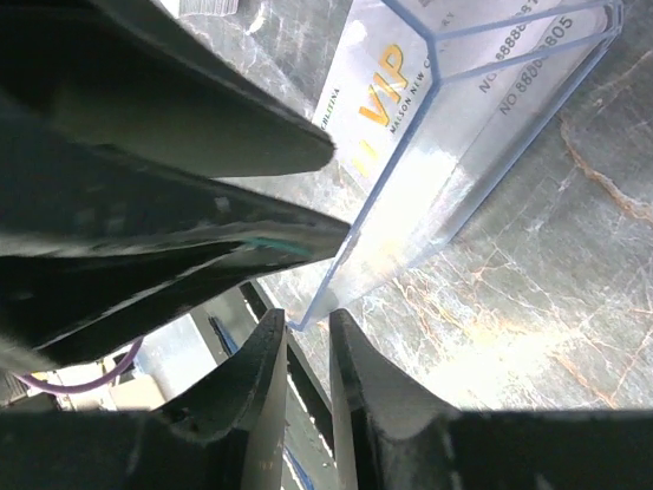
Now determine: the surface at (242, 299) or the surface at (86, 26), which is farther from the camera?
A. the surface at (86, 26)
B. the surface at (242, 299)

B

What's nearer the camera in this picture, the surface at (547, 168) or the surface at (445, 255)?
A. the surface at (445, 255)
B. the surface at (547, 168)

B

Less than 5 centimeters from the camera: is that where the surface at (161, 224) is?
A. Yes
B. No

B

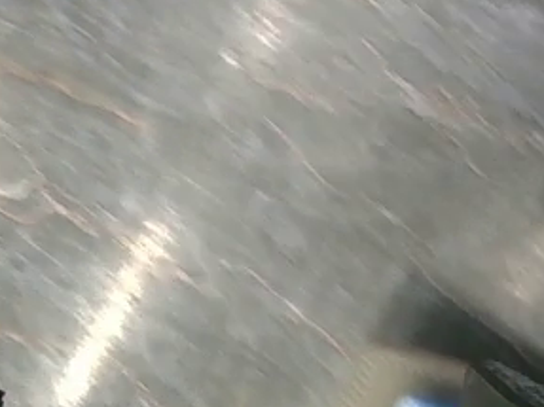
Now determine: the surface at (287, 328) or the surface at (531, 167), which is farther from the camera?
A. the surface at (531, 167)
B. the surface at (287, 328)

B

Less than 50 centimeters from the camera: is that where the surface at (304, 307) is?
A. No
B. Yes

B

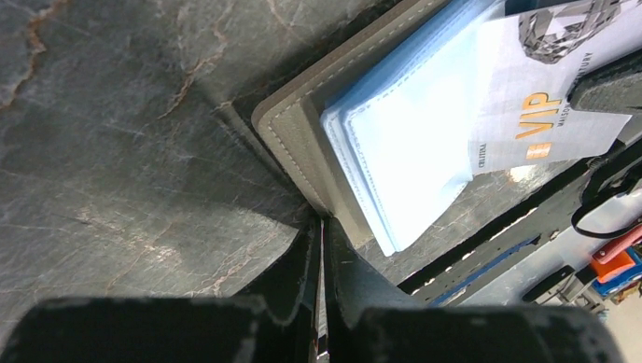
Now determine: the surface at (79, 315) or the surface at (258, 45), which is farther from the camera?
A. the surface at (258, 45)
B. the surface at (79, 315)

A

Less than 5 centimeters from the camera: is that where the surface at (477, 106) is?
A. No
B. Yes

A

